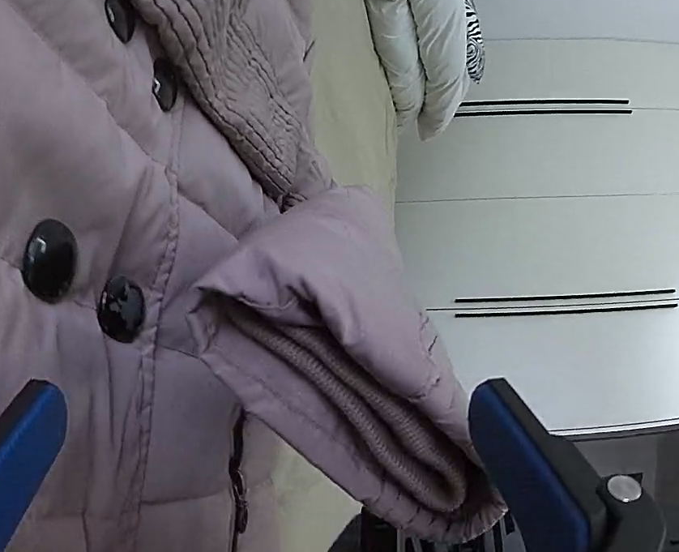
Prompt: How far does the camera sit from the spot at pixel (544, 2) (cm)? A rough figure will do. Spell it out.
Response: two hundred four centimetres

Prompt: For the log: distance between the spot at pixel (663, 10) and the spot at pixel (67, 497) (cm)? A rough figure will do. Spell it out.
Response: two hundred ninety-five centimetres

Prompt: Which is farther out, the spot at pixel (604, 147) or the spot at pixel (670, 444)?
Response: the spot at pixel (670, 444)

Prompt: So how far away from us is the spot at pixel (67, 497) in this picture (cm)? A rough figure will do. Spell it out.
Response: thirteen centimetres

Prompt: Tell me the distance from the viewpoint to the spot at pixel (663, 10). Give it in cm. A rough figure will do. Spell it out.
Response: one hundred ninety-five centimetres

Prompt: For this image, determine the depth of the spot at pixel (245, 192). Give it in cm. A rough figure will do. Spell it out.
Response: twenty-eight centimetres

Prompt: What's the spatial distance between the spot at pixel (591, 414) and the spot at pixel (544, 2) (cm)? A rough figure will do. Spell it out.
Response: one hundred eighty-eight centimetres

